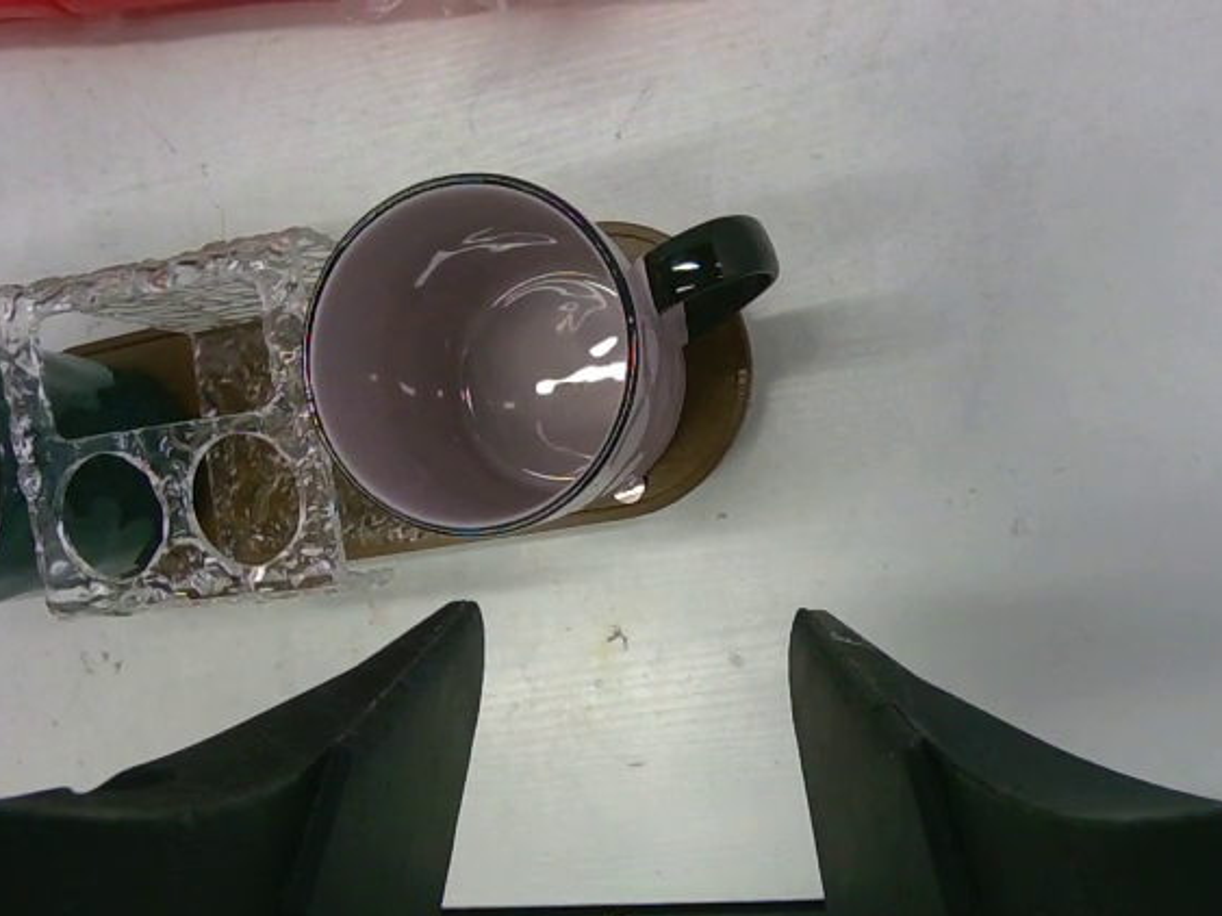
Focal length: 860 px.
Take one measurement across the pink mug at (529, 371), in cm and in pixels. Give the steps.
Actual span ≈ 8.0 cm
Edge pixels: (501, 533), (559, 199)
Apparent span = √((559 - 501)² + (533 - 199)²) = 339 px
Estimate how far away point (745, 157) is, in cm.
29.9
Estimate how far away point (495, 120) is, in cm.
31.7
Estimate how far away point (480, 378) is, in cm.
28.6
